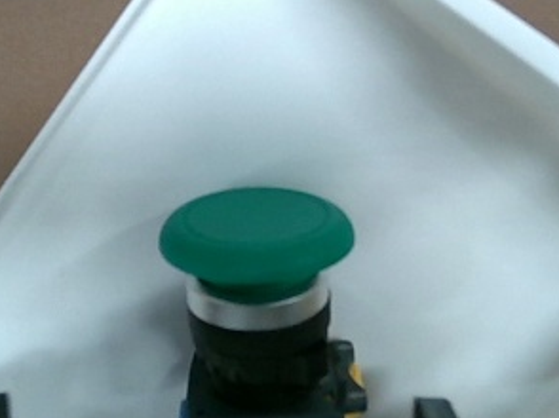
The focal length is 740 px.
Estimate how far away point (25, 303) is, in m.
0.177
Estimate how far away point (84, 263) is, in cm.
17.6
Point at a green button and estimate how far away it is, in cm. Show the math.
Position in the image: (255, 244)
Edges: (160, 245), (350, 245)
Size in pixels = 350 - 160 = 190 px
Actual size ≈ 4.0 cm
Distance = focal length * actual size / size in pixels = 740 * 4.0 / 190 = 15.6 cm
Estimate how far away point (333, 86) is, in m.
0.167
